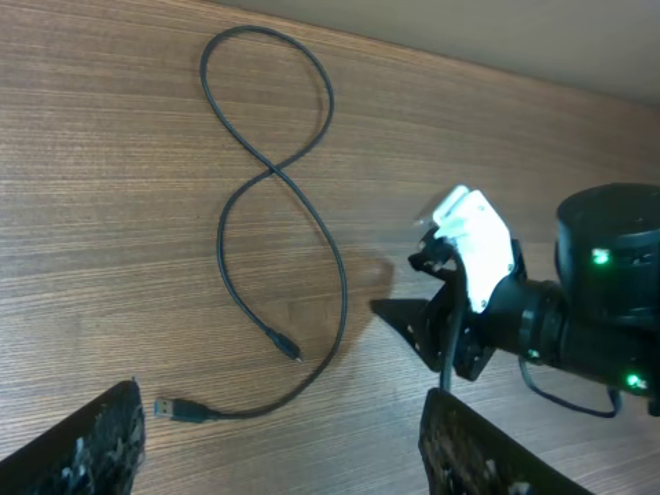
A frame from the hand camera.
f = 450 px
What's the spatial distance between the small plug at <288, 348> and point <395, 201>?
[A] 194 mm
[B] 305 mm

A

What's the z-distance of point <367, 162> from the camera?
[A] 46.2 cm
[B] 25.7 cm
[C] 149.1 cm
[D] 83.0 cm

A

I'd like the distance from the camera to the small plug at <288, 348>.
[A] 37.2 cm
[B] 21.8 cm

A

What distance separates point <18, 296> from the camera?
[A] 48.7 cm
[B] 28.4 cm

B

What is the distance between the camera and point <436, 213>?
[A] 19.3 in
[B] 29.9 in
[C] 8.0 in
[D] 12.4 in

D

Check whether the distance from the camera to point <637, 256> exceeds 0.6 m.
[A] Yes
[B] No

B

